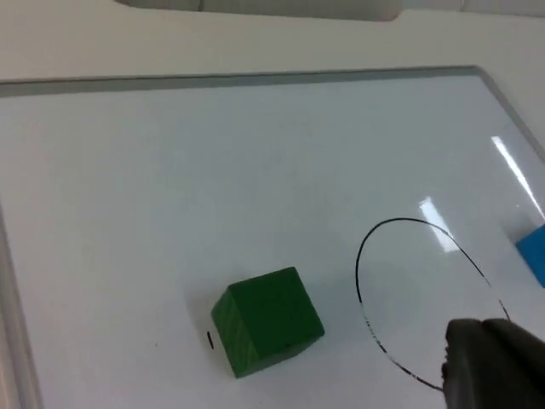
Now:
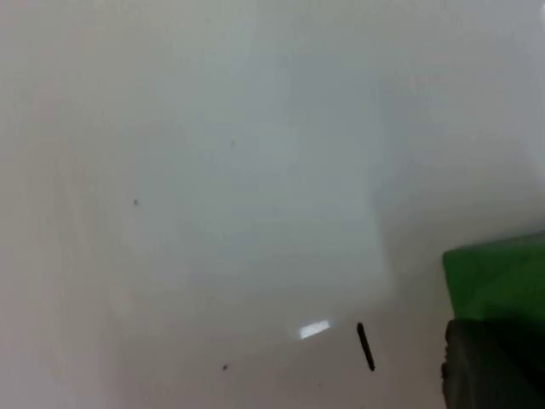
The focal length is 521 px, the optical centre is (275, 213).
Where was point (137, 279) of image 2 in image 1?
[126, 314]
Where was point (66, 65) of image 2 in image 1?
[104, 243]
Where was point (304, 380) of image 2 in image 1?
[188, 351]
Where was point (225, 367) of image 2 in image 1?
[158, 347]
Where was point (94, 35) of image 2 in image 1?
[114, 234]
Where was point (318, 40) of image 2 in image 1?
[196, 233]
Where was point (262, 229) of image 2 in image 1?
[173, 298]
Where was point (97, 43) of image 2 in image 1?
[114, 236]
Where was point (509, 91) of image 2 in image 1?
[273, 250]
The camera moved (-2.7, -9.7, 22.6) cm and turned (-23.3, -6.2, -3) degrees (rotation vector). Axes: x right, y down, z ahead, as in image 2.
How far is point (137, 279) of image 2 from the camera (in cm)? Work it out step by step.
Match in image 1: (126, 314)
Lens distortion: small
Corrected for the turn = (126, 314) rotated by (23.3, 6.2, 3) degrees = (186, 93)
Shift in y = 93 − 279 = -186 px
Pixels from centre = 93 − 213 = -120 px
Depth = (focal length × move down − pixels from centre × move ahead) ÷ shift = (521 × (-9.7) − (-120) × 22.6) ÷ (-186) = (-5053.7 − (-2712)) ÷ (-186) = -2341.7 ÷ (-186) = 12.6 cm
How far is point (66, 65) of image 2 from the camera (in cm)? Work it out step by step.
Match in image 1: (104, 243)
Lens distortion: small
Corrected for the turn = (104, 243) rotated by (23.3, 6.2, 3) degrees = (161, 17)
Shift in x = 161 − 66 = 95 px
Pixels from centre = 161 − 275 = -114 px
Depth = (focal length × move right − pixels from centre × move ahead) ÷ shift = (521 × (-2.7) − (-114) × 22.6) ÷ 95 = (-1406.7 − (-2576.4)) ÷ 95 = 1169.7 ÷ 95 = 12.3 cm
